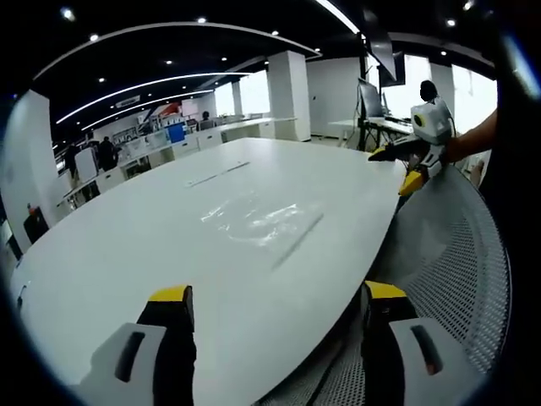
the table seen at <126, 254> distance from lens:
0.286 m
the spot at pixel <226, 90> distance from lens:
5.214 m
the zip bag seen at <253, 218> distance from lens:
0.378 m
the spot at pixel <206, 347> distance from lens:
0.148 m
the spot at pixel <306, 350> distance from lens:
0.144 m
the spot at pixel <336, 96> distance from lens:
3.935 m
